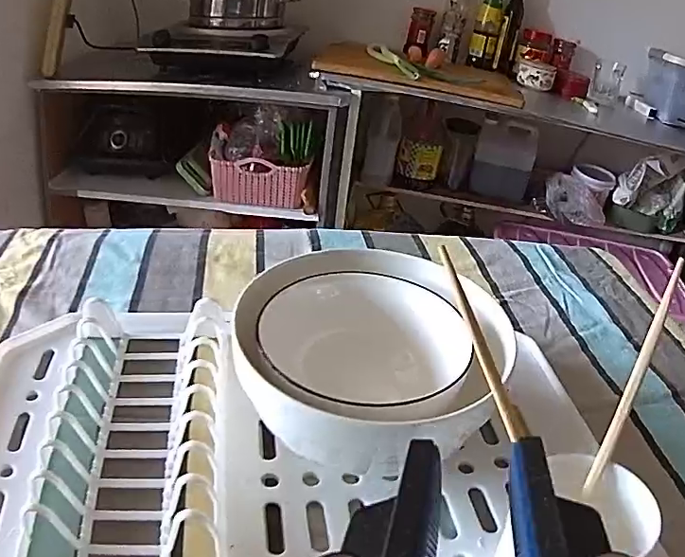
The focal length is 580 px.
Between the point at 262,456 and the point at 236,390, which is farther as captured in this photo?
the point at 236,390

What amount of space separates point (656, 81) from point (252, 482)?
1.48m

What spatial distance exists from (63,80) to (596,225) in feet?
4.57

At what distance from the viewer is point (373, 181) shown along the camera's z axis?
5.004 feet

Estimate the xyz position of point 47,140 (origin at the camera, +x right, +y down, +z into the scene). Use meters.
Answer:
(-0.718, -0.325, 1.241)

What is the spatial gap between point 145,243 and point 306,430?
0.32 meters

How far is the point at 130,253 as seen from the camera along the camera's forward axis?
1.641 ft

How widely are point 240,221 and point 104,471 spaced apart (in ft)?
4.25

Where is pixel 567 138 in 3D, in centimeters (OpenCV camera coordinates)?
(62.5, -40.6, 153.6)

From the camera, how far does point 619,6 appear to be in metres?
1.34

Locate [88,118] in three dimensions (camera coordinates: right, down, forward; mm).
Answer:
(-628, -379, 1279)

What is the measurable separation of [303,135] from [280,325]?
97.3cm

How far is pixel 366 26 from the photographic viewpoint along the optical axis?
1464 millimetres

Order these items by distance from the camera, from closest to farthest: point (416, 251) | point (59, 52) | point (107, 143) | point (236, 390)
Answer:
point (236, 390), point (416, 251), point (59, 52), point (107, 143)

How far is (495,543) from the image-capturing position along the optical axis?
10.69 inches

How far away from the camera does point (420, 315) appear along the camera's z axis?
1.124 feet

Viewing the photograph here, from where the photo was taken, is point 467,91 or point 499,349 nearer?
point 499,349

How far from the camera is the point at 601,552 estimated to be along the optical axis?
7.6 cm

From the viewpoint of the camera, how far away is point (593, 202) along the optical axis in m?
1.43

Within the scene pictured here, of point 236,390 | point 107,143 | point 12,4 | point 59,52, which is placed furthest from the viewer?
point 107,143

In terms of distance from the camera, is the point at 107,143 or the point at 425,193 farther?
the point at 425,193

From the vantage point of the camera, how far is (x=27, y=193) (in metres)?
1.22

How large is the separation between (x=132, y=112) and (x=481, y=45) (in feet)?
2.91
